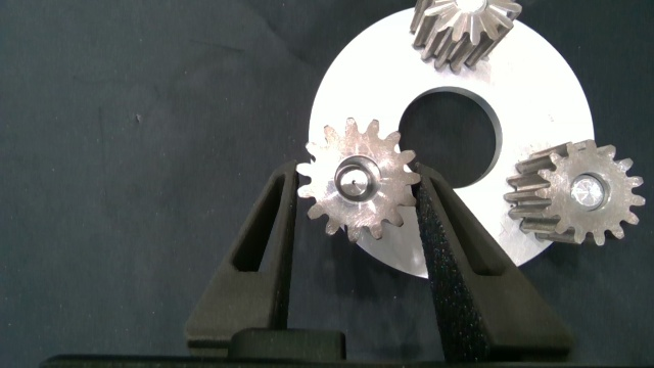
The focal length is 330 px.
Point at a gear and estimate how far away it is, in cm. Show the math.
Location: (573, 198)
Opposite edges: (572, 242), (579, 144)
Size in pixels = √((579 - 572)² + (242 - 144)²) = 98 px
True size ≈ 4.1 cm
Depth = focal length · true size / size in pixels = 330 · 4.1 / 98 = 13.8 cm
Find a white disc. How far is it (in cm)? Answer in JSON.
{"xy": [521, 83], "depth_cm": 16.3}
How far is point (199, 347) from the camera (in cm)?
6.5
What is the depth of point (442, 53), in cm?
15.4
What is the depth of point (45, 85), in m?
0.18
